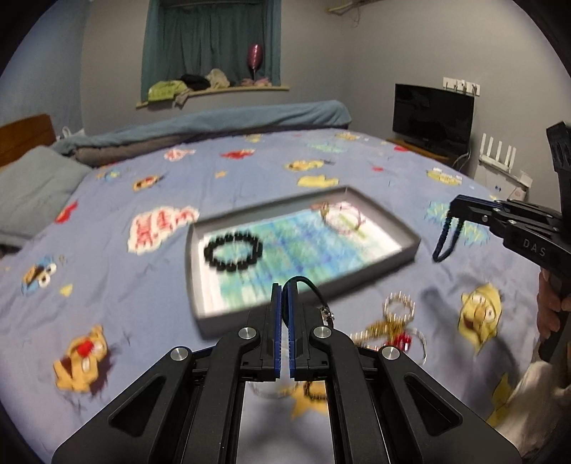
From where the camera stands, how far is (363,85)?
1824mm

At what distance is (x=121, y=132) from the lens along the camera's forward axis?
860mm

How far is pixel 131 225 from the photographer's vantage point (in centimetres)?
37.3

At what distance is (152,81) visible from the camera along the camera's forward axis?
1518 mm

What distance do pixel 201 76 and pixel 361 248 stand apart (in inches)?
98.37

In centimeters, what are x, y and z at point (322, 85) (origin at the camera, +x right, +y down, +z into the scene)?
(43.3, -176.2, 212.6)

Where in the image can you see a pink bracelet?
(343, 218)

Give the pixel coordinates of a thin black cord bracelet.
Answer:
(309, 287)

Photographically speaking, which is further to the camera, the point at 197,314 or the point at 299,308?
the point at 197,314

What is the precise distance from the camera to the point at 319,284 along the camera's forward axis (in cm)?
21.6

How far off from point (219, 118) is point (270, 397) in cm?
122.0

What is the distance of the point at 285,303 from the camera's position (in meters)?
0.11

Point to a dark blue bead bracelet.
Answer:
[444,237]

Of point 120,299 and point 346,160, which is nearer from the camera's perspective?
point 120,299

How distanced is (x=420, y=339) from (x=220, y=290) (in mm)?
236

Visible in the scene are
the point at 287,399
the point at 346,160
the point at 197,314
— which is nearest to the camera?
the point at 287,399

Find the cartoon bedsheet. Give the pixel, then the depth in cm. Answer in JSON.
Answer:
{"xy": [125, 293], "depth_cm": 23.8}

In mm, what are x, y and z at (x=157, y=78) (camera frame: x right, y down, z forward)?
(-1362, -1673, 1586)

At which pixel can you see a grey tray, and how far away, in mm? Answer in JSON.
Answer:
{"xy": [389, 262], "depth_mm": 249}

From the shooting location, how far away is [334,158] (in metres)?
0.69

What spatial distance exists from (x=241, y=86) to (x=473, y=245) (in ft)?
8.72

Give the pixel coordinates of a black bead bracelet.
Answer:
[232,250]

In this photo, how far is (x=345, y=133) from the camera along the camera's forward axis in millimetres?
1089
